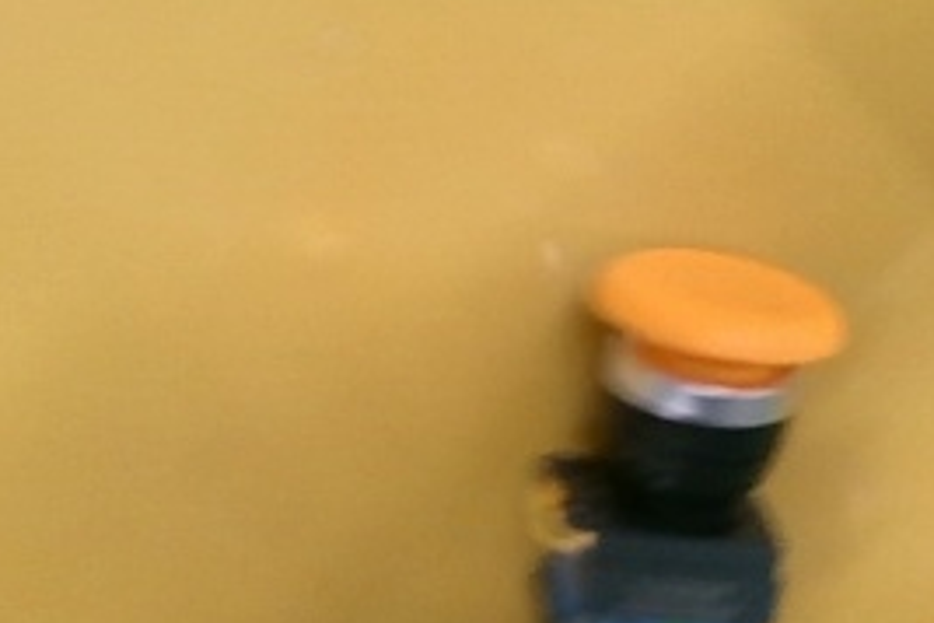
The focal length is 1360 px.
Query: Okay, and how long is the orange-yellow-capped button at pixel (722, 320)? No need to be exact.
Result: Lengthwise, the orange-yellow-capped button at pixel (722, 320) comes in at around 4 centimetres.
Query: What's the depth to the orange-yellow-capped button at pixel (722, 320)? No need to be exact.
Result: The orange-yellow-capped button at pixel (722, 320) is at a depth of 21 centimetres.
